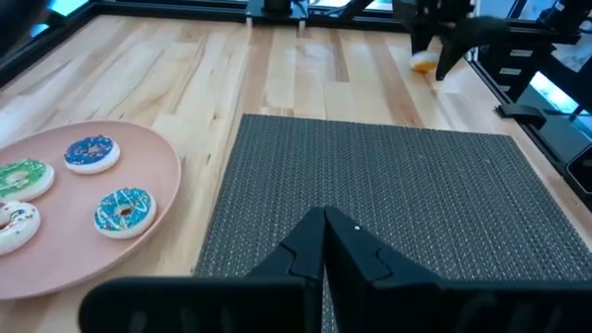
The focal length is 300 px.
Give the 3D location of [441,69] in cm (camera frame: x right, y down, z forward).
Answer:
(22.2, -15.5, 46.0)

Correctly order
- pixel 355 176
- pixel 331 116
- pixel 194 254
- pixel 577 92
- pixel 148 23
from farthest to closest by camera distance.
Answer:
pixel 577 92
pixel 148 23
pixel 331 116
pixel 355 176
pixel 194 254

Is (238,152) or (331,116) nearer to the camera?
(238,152)

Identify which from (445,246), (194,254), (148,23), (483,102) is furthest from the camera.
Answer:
(148,23)

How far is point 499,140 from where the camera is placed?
39.0 centimetres

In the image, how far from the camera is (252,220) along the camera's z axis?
28.1 cm

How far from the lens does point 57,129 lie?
0.316 meters

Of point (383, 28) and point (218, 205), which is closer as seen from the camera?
point (218, 205)

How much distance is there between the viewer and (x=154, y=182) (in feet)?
0.973

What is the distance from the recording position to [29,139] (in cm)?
30.4

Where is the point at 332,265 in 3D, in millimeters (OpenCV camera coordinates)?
(10, 28, 87)

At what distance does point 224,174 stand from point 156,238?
92 millimetres

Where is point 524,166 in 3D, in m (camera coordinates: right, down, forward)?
(0.273, -0.005, 0.358)

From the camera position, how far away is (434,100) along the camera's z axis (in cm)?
44.8

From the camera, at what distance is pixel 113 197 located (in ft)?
0.863

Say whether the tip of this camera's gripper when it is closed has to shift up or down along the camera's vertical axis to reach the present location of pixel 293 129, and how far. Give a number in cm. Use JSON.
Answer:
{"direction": "up", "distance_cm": 7.1}

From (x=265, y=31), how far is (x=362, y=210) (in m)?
0.443

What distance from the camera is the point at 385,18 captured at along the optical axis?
25.28 inches

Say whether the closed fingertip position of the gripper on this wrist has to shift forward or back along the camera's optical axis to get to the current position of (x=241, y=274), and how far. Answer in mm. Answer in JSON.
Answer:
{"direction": "forward", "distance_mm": 135}

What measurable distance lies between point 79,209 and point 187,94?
211 millimetres

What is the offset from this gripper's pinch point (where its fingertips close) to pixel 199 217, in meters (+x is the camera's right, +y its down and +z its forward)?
(-0.102, 0.026, 0.170)

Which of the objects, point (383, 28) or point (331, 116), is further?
point (383, 28)

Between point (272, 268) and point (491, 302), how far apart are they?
40mm

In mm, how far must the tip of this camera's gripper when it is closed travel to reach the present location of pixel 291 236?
32

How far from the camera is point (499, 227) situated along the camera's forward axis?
0.293 meters

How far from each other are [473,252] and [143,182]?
32.1 centimetres

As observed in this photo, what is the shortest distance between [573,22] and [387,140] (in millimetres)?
582
